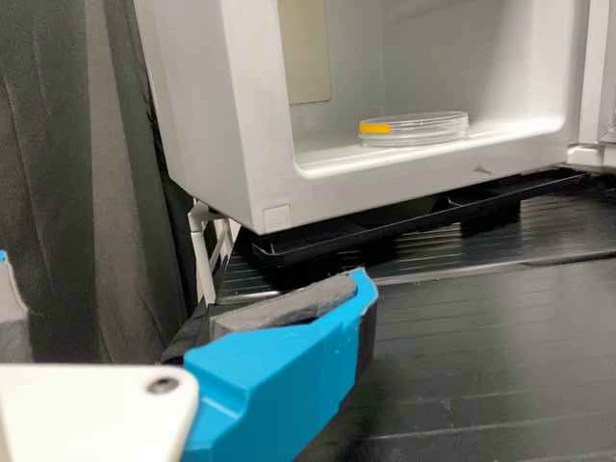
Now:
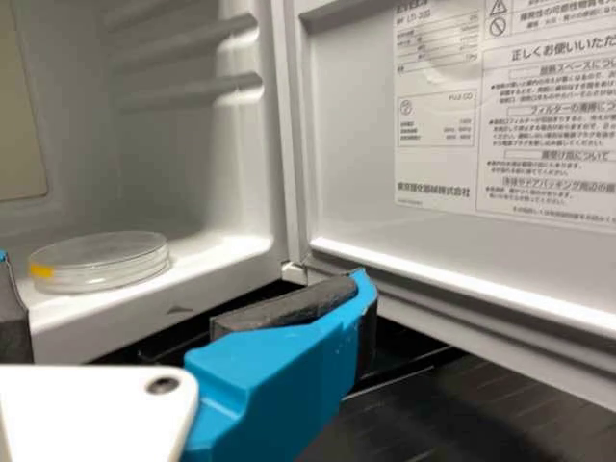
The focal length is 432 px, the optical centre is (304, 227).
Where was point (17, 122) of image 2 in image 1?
[311, 34]
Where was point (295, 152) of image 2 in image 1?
[611, 19]
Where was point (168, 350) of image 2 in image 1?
[471, 204]
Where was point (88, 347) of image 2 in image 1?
[413, 187]
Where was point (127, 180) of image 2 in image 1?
[388, 88]
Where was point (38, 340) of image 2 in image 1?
[383, 171]
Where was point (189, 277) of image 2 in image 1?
[490, 143]
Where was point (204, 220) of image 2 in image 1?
[475, 113]
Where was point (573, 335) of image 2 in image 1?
out of view
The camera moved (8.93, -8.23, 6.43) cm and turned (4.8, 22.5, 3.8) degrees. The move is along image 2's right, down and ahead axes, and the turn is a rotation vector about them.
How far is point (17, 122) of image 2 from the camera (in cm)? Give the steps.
Match in image 1: (311, 34)
Lens distortion: small
Corrected for the turn = (311, 34) rotated by (-4.8, -22.5, -3.8) degrees = (123, 69)
Shift in x = 123 - 17 = 106 px
Pixels from centre = 123 - 304 = -181 px
Depth = (focal length · move right - pixels from centre · move ahead) / shift = (432 · 8.93 - (-181) · 6.43) / 106 = (3857.76 - (-1163.83)) / 106 = 5021.59 / 106 = 47.4 cm
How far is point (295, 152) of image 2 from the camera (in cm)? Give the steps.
Match in image 1: (611, 19)
Lens distortion: small
Corrected for the turn = (611, 19) rotated by (-4.8, -22.5, -3.8) degrees = (387, 80)
Shift in x = 387 - 295 = 92 px
Pixels from centre = 387 - 304 = 83 px
Depth = (focal length · move right - pixels from centre · move ahead) / shift = (432 · 8.93 - 83 · 6.43) / 92 = (3857.76 - 533.69) / 92 = 3324.07 / 92 = 36.1 cm
